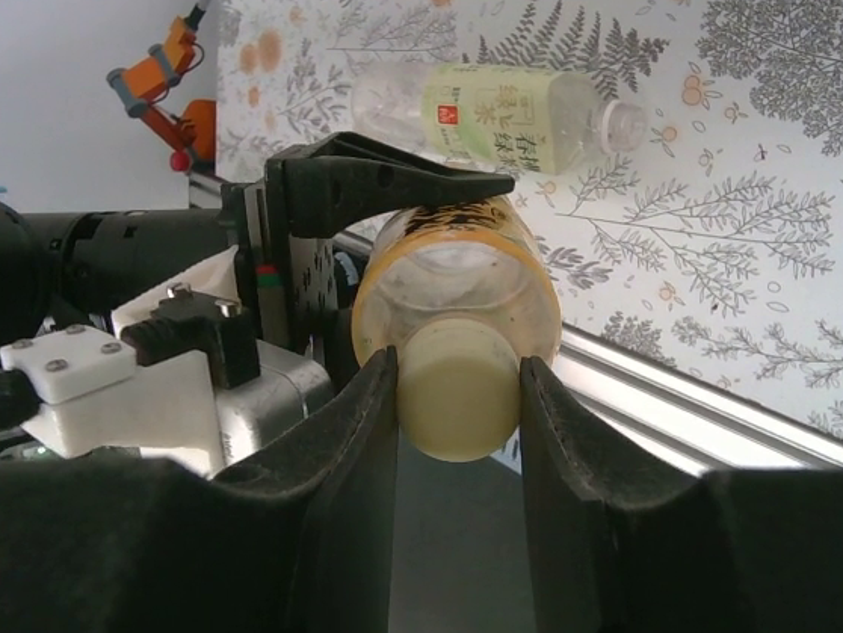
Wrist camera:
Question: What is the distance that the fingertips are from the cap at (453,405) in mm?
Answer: 14 mm

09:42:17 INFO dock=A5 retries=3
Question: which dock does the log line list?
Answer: the log line lists dock A5.

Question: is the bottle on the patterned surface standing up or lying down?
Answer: it's lying on its side.

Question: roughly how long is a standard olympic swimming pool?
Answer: 50 metres

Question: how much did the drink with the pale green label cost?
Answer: i can't tell what it cost from the photo.

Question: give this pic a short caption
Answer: robot grippers with a clear container and a round pale object

